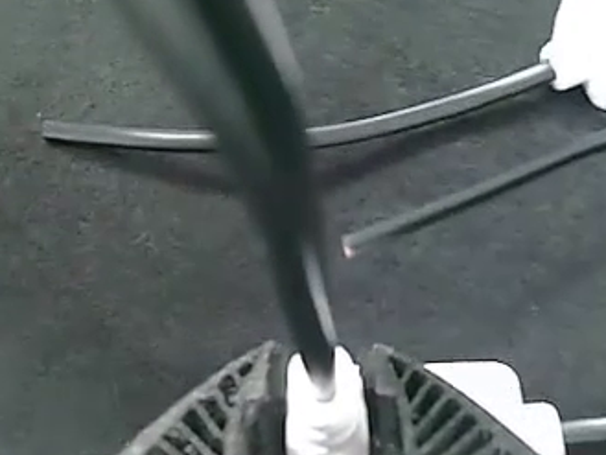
1. Give the depth of point x=150, y=345 relative to the camera. (Unit: centimeters)
19.1
2. Say the depth of point x=137, y=210. (Unit: centimeters)
20.5
3. Guess how far point x=128, y=395 is from the lens. (Unit: centimeters)
18.7
4. Camera-to-point x=582, y=234 range (centimeters)?
18.7
5. Is point x=398, y=100 more distant from the camera than 10 centimeters? Answer yes or no.
Yes.
6. depth from camera for point x=126, y=150
(Unit: centimeters)
21.2
7. More than 10 centimeters between the camera and point x=214, y=218? Answer yes or no.
Yes.
